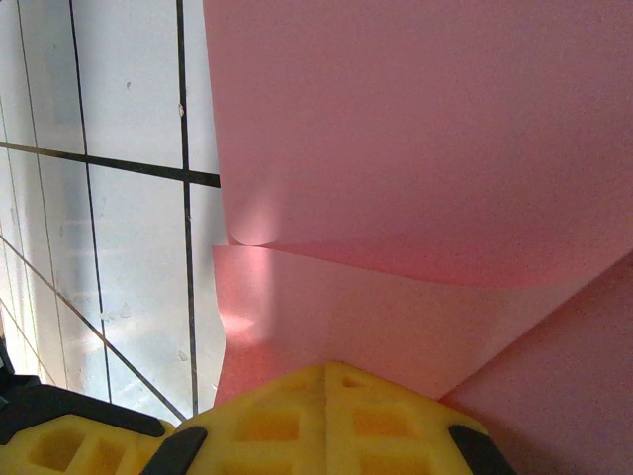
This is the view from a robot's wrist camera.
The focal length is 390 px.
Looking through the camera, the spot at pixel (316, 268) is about 0.09 m away.
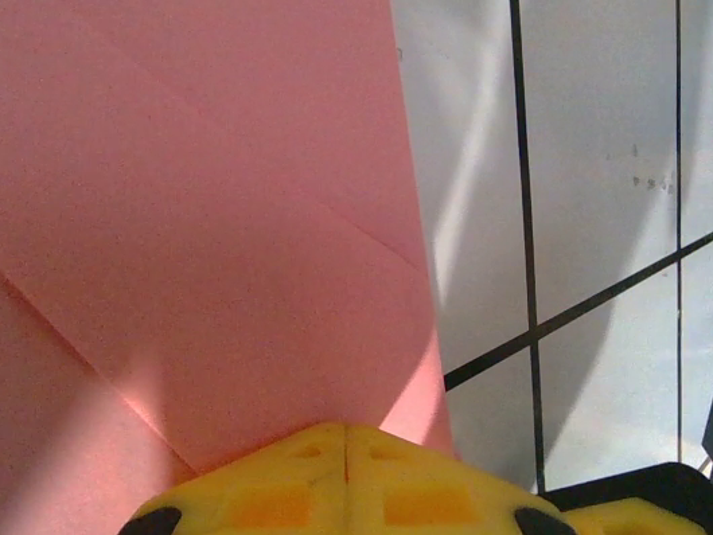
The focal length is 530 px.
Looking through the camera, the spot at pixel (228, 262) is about 0.08 m away.
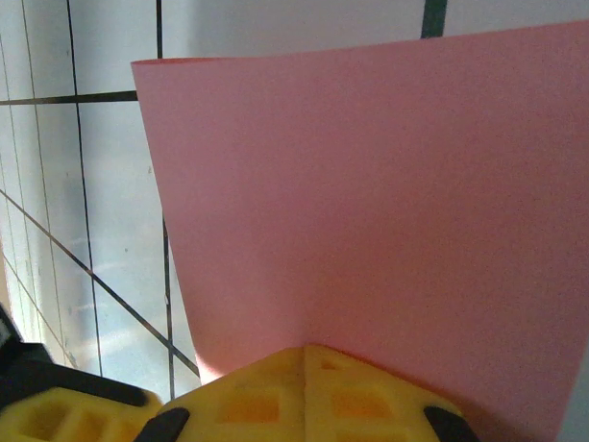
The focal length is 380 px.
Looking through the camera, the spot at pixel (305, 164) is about 0.08 m away.
